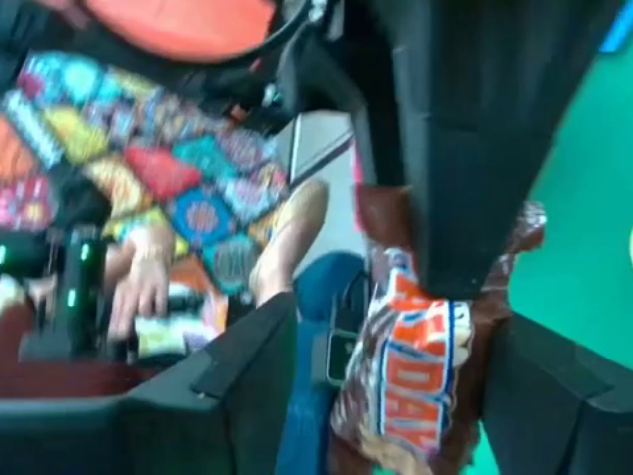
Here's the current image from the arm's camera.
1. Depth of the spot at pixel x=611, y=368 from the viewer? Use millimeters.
Approx. 60 millimeters
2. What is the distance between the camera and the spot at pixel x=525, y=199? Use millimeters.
Approx. 82 millimeters
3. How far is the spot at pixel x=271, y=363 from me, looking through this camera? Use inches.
Approx. 3.1 inches
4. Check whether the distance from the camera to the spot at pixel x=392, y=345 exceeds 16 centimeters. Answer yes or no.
No
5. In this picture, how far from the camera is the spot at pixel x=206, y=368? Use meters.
Approx. 0.066 meters
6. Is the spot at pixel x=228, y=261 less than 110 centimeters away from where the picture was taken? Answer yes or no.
No
